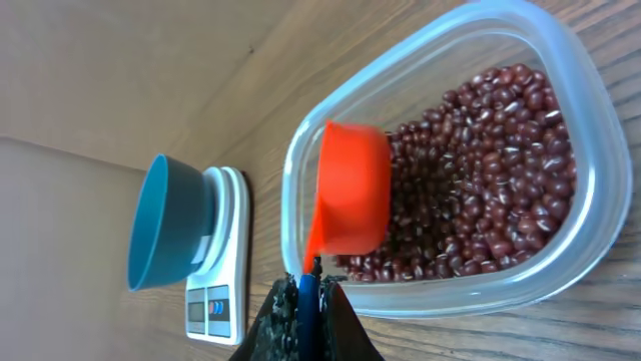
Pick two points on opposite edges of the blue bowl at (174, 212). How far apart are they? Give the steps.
Real span ~ 14.2 cm
Edge pixels: (160, 286), (185, 164)
Span in the image = sqrt((185 - 160)**2 + (286 - 164)**2) = 125 px
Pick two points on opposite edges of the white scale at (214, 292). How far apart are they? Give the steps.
Real span ~ 20.8 cm
Edge pixels: (214, 342), (220, 167)
Span in the image = sqrt((220 - 214)**2 + (342 - 167)**2) = 175 px
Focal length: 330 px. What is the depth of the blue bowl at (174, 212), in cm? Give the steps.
Depth = focal length * real span / span in the image = 330 * 14.2 / 125 = 37.5 cm
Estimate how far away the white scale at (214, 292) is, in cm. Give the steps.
Depth = focal length * real span / span in the image = 330 * 20.8 / 175 = 39.2 cm
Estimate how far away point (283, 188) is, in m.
0.21
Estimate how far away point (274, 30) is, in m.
0.48
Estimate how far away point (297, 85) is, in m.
0.39
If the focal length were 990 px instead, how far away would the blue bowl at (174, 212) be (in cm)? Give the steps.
Depth = focal length * real span / span in the image = 990 * 14.2 / 125 = 112.5 cm
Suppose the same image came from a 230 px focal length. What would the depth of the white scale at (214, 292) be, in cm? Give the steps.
Depth = focal length * real span / span in the image = 230 * 20.8 / 175 = 27.3 cm
